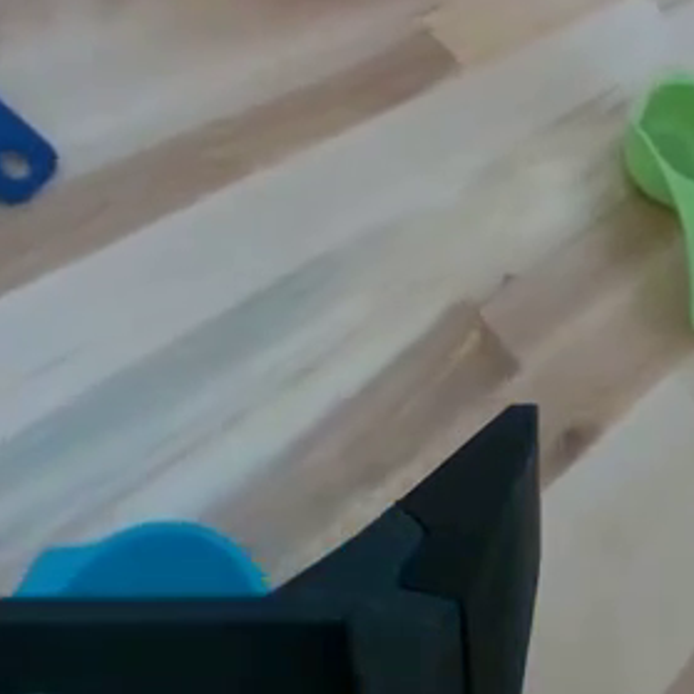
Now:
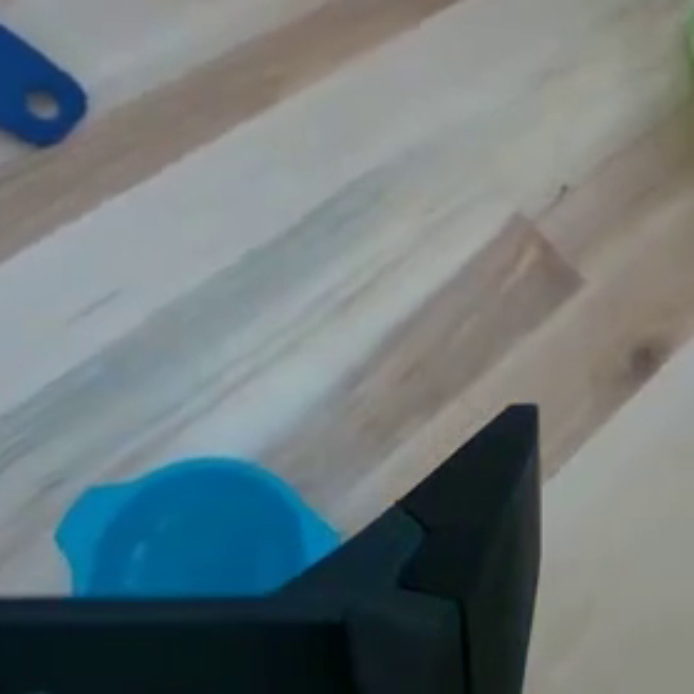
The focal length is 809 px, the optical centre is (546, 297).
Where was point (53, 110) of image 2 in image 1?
[24, 170]
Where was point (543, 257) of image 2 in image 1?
[485, 342]
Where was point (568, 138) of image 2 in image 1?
[511, 232]
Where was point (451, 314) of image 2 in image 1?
[397, 391]
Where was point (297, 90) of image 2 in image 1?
[263, 169]
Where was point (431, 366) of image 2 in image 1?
[377, 440]
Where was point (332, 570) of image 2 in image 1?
on the gripper
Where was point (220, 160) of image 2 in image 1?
[185, 230]
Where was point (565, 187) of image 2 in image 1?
[507, 278]
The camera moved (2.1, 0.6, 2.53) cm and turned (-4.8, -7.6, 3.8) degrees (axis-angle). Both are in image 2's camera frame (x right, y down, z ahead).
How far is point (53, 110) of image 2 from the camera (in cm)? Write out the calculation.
In image 1: (24, 170)
Lens distortion: small
Corrected for the turn = (24, 170) rotated by (4.8, 7.6, -3.8) degrees = (150, 141)
Disparity in x = 150 - 53 = 97 px
Pixels from centre = 150 - 546 = -396 px
Depth = (focal length * move right - pixels from centre * move ahead) / disparity = (809 * 2.1 - (-396) * 2.53) / 97 = (1698.9 - (-1001.88)) / 97 = 2700.78 / 97 = 27.8 cm
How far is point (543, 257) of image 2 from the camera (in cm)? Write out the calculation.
In image 1: (485, 342)
Lens distortion: small
Corrected for the turn = (485, 342) rotated by (4.8, 7.6, -3.8) degrees = (593, 274)
Disparity in x = 593 - 543 = 50 px
Pixels from centre = 593 - 546 = 47 px
Depth = (focal length * move right - pixels from centre * move ahead) / disparity = (809 * 2.1 - 47 * 2.53) / 50 = (1698.9 - 118.91) / 50 = 1579.99 / 50 = 31.6 cm
